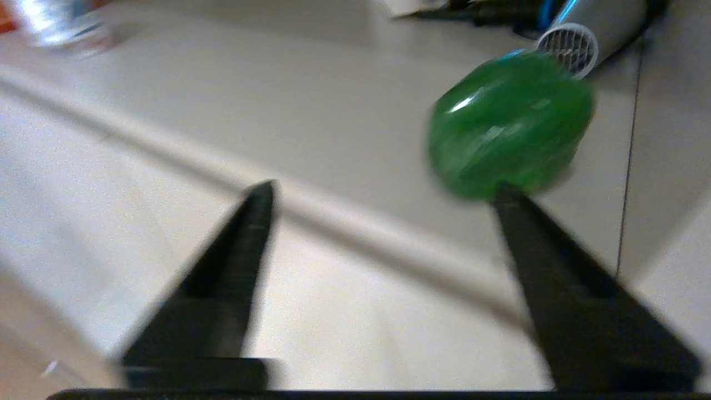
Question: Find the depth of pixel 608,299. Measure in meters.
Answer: 0.075m.

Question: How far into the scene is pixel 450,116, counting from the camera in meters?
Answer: 0.197m.

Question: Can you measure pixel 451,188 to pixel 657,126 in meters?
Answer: 0.170m.

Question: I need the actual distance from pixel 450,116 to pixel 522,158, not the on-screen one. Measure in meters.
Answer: 0.045m.

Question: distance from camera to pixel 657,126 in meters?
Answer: 0.259m.

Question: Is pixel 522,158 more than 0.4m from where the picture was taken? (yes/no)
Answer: No.

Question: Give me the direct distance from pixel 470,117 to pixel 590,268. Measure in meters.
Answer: 0.126m.

